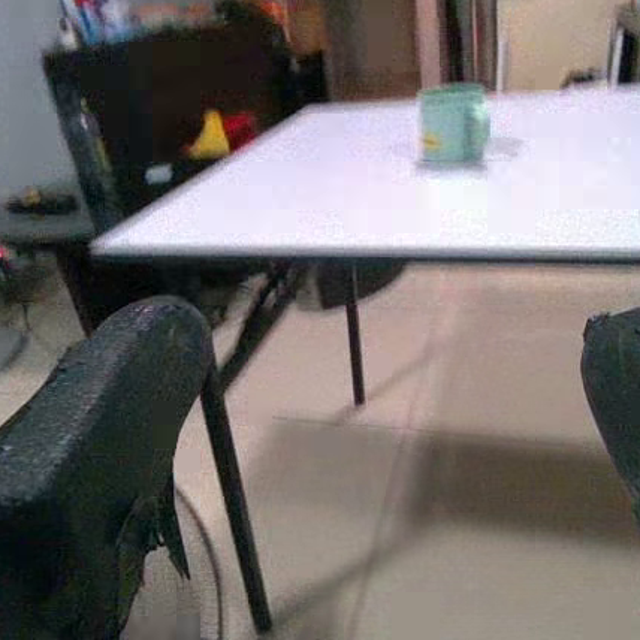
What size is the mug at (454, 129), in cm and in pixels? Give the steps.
Physical size ≈ 9.1 cm
Edges: (452, 85), (457, 162)
Size in the image = √((457 − 452)² + (162 − 85)²) = 77 px
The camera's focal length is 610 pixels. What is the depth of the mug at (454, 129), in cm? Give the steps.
Distance = focal length × physical size ÷ size in the image = 610 × 9.1 ÷ 77 = 72.1 cm
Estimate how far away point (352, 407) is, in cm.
133.0
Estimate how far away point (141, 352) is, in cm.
7.7
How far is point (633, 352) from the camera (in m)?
0.085
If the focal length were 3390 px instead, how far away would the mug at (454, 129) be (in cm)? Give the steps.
Distance = focal length × physical size ÷ size in the image = 3390 × 9.1 ÷ 77 = 400.6 cm
